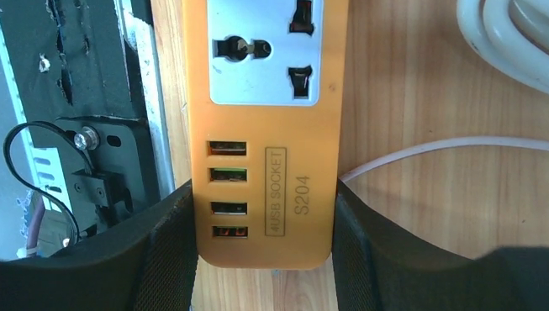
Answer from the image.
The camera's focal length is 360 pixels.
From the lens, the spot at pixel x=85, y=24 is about 0.192 m away.
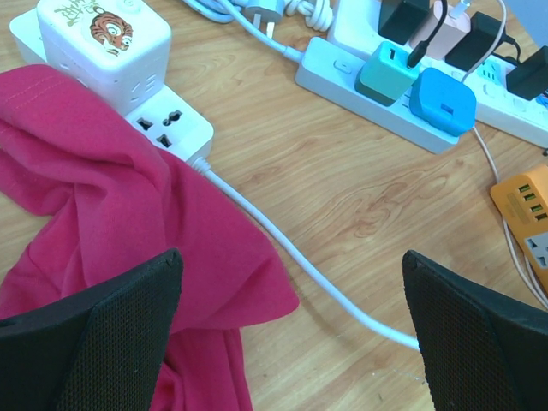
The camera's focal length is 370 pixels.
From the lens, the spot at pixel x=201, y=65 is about 0.339 m away.
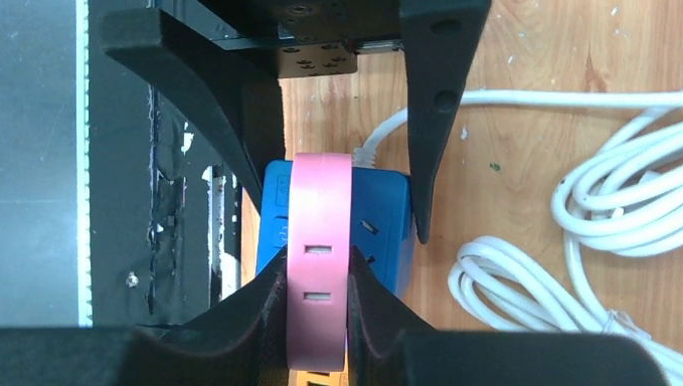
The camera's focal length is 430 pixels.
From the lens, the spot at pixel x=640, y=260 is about 0.225 m away.
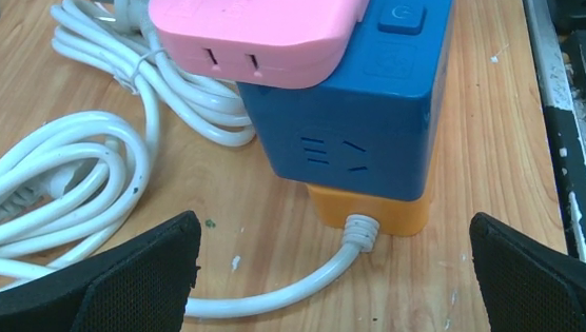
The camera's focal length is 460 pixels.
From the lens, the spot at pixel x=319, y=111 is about 0.132 m away.
